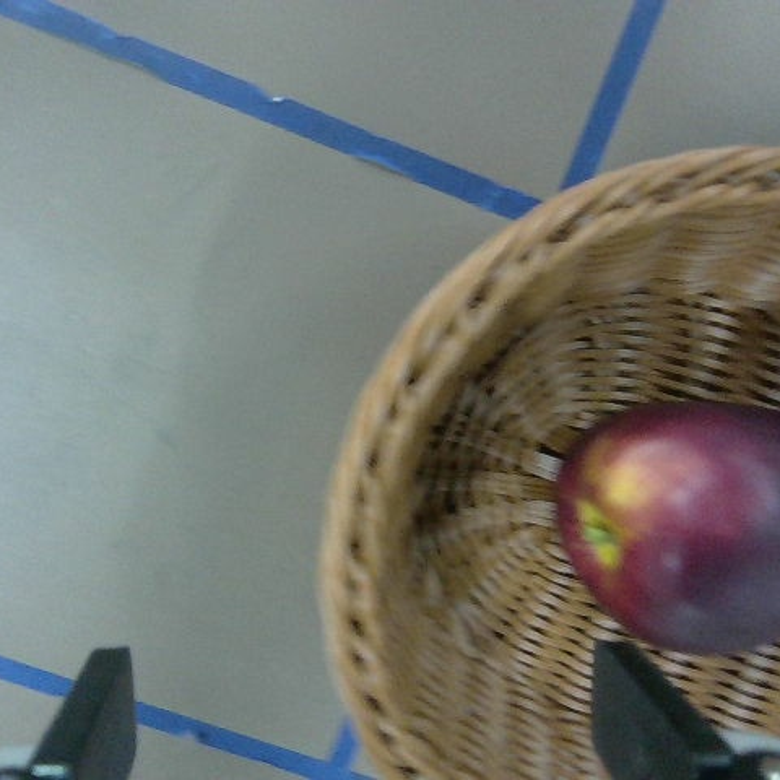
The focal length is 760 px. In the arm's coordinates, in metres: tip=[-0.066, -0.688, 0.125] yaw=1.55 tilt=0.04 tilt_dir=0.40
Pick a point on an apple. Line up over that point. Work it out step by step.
Apple: pixel (686, 502)
Spot straight below the gripper: (341, 564)
Offset right in the picture ≈ 0.096 m
Offset up in the picture ≈ 0.016 m
Picture right, in the arm's axes = (cos(yaw), sin(yaw)) = (cos(1.55), sin(1.55)) = (0.021, 1.000)
Picture up, in the arm's axes = (-sin(yaw), cos(yaw)) = (-1.000, 0.021)
Move = offset right × picture right + offset up × picture up = 0.096 × (0.021, 1.000) + 0.016 × (-1.000, 0.021) = (-0.014, 0.096) m
Goal = tip + move = (-0.066, -0.688) + (-0.014, 0.096) = (-0.080, -0.592) m
Distance to move = √((-0.014)² + 0.096²) = 0.097 m
Lined up to begin with (within 0.02 m)? 0.097 ≥ 0.02, so no
